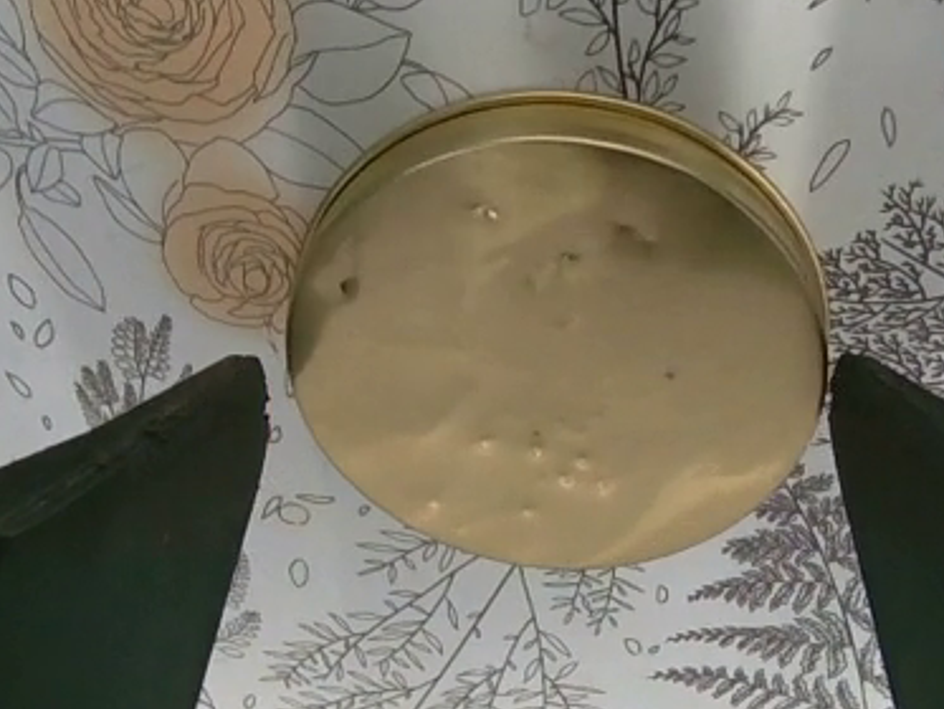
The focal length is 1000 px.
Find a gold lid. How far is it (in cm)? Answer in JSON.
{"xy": [560, 315], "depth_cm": 14.4}
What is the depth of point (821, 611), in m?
0.191
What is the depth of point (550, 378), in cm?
15.0
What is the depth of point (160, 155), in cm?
14.9
